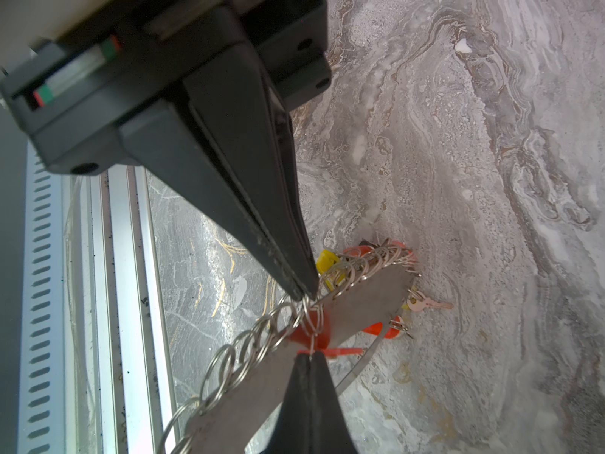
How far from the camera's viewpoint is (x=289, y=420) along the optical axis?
0.065 metres

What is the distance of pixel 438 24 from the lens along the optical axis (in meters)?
0.303

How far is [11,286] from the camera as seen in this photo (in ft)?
0.848

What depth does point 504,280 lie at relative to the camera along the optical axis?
222 millimetres

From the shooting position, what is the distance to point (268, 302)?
9.24 inches

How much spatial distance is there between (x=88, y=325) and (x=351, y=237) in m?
0.256

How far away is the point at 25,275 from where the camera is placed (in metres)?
0.260

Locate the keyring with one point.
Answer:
(360,303)

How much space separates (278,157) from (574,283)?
0.941 feet

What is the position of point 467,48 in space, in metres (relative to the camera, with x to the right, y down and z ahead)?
(0.194, -0.197, 0.290)

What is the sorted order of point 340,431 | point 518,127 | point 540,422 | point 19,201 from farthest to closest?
point 19,201, point 518,127, point 540,422, point 340,431

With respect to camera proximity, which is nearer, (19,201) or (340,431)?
(340,431)

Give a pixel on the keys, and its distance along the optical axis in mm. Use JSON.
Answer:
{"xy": [425, 305], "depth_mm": 222}

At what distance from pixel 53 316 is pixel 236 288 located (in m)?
0.174

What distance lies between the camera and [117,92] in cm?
7.2

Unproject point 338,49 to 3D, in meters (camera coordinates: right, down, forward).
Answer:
(0.045, -0.203, 0.306)

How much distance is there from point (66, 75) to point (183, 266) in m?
0.199

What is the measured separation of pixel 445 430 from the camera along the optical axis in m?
0.198

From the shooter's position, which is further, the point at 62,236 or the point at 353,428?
the point at 62,236
